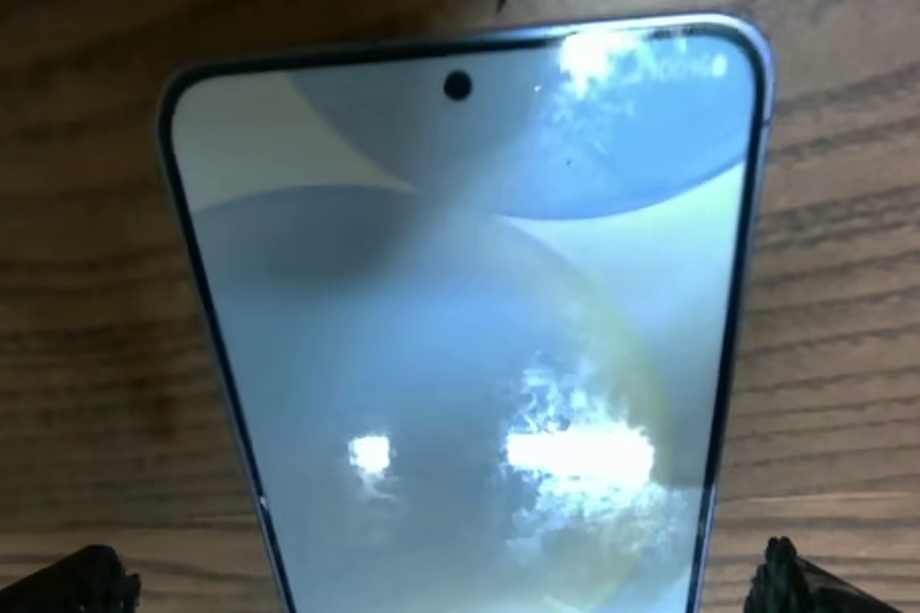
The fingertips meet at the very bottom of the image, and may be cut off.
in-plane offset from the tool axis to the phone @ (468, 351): 0.4 cm right and 3.1 cm up.
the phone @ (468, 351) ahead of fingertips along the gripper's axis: 1.3 cm.
